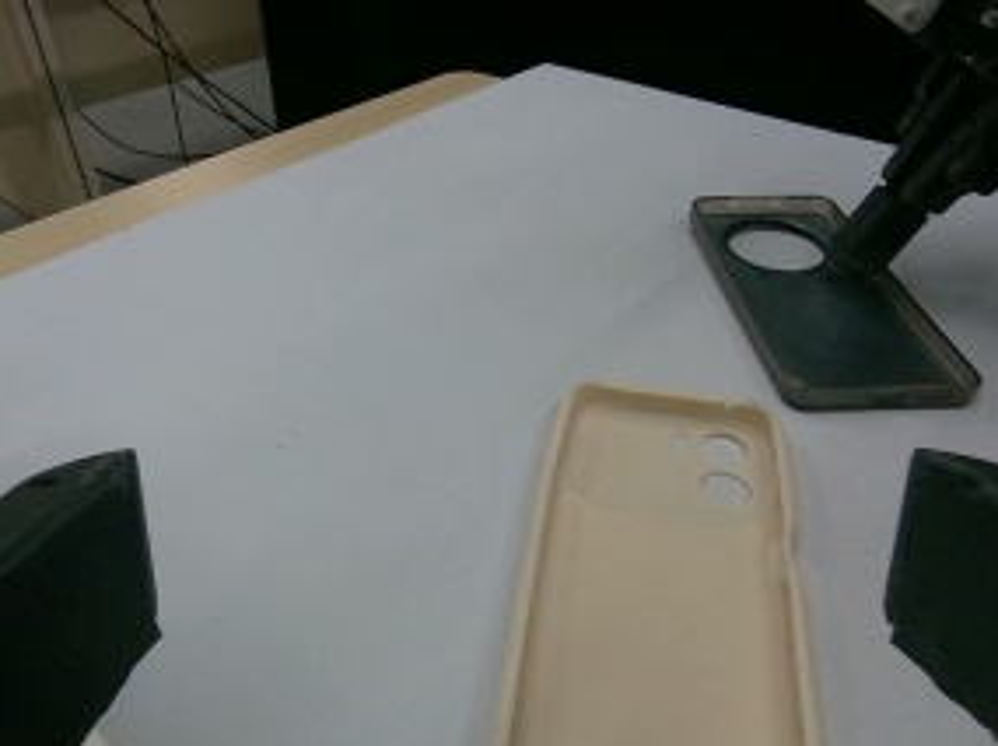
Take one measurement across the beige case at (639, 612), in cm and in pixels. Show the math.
Actual span ≈ 8.8 cm
Edge pixels: (516, 612), (803, 612)
Span in pixels = 803 − 516 = 287 px
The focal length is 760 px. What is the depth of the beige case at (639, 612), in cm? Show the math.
Distance from the camera = focal length × actual span ÷ span in pixels = 760 × 8.8 ÷ 287 = 23.3 cm
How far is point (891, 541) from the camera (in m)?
0.258
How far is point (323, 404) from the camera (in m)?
0.314
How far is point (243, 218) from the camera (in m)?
0.437
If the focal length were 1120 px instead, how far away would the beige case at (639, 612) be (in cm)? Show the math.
Distance from the camera = focal length × actual span ÷ span in pixels = 1120 × 8.8 ÷ 287 = 34.3 cm
